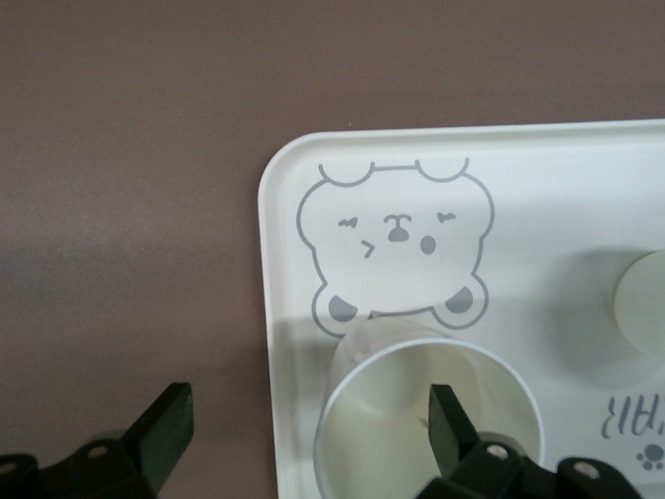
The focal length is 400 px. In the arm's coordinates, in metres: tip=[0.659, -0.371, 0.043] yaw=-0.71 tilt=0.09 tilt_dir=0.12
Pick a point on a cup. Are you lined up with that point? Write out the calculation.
Cup: at (415, 416)
Spot straight below the gripper: (310, 406)
Gap right in the picture: about 0.054 m
Gap up in the picture: about -0.024 m
Picture right, in the arm's axes = (cos(yaw), sin(yaw)) = (cos(-0.71), sin(-0.71)) = (0.758, -0.652)
Picture up, in the arm's axes = (-sin(yaw), cos(yaw)) = (0.652, 0.758)
Move = gap right * picture right + gap up * picture up = 0.054 * (0.758, -0.652) + (-0.024) * (0.652, 0.758) = (0.025, -0.053) m
Target = tip + move = (0.659, -0.371) + (0.025, -0.053) = (0.684, -0.424) m
Distance to move = sqrt(0.025^2 + (-0.053)^2) = 0.059 m
Lined up (within 0.02 m)? 0.059 >= 0.02, so no
